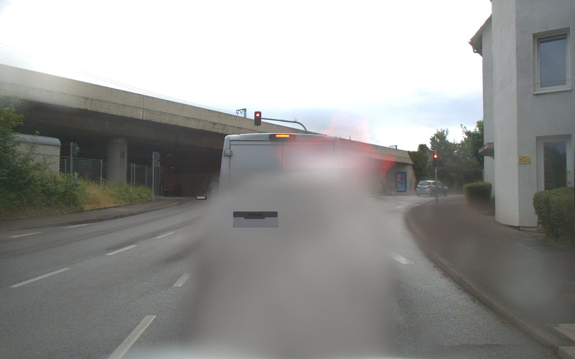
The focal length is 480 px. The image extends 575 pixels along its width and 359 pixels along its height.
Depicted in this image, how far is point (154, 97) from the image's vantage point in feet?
120

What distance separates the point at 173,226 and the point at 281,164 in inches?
374

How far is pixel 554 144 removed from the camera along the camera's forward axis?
15.6m

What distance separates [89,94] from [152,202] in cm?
855

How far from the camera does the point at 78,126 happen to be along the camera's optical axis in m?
34.6

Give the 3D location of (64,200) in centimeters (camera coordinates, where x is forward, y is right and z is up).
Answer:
(2044, -963, -96)

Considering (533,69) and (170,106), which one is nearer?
(533,69)

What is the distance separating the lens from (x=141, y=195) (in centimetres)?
3032

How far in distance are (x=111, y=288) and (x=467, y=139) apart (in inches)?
1310

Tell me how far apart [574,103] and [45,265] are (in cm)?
1303

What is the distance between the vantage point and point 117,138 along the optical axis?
38.1 metres

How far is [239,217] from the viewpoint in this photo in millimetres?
7682

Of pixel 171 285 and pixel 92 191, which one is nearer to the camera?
pixel 171 285

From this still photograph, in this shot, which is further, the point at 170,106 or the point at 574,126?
the point at 170,106

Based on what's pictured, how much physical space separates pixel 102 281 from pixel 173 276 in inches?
41.7

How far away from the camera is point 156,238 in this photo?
1295 centimetres

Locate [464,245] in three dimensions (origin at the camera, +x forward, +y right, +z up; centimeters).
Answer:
(1037, 369, -142)

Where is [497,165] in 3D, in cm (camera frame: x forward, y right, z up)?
(1616, 686, 36)

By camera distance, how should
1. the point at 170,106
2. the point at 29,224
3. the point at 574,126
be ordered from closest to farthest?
1. the point at 574,126
2. the point at 29,224
3. the point at 170,106

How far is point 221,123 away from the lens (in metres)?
41.9

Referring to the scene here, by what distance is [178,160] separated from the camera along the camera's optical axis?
60802mm

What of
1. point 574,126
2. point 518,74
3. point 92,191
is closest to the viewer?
point 574,126

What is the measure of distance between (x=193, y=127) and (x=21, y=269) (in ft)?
104
